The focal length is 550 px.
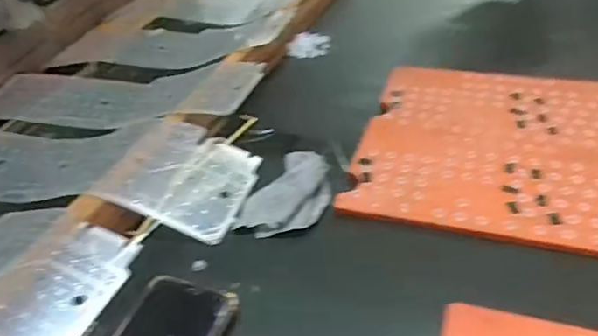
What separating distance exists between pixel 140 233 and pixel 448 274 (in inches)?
12.40

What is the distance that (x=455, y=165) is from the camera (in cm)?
53.9

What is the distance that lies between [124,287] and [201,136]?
191 mm

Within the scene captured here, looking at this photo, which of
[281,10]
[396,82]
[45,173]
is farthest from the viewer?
[281,10]

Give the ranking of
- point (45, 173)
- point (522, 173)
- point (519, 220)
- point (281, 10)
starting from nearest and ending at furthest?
point (519, 220) → point (522, 173) → point (45, 173) → point (281, 10)

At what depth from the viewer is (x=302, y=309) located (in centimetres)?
48.9

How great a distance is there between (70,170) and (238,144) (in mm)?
180

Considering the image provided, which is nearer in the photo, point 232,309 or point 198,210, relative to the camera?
point 232,309

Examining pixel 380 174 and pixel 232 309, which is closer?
pixel 232 309

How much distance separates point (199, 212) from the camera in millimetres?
517

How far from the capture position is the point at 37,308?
41.3cm

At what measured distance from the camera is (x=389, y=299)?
0.55 m

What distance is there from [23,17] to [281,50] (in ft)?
1.21

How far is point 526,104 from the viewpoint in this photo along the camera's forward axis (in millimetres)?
610

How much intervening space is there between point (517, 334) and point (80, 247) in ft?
1.15

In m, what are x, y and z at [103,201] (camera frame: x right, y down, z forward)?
(-0.179, 0.031, 0.501)

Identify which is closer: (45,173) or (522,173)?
(522,173)

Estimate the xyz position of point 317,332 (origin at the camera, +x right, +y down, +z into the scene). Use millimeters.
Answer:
(17, 149, 492)

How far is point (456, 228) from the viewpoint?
479mm

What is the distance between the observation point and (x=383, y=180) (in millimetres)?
532

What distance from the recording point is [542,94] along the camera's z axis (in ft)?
2.06

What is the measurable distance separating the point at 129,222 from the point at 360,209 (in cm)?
21.1

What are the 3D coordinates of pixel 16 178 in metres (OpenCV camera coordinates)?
(-0.312, 0.012, 0.603)
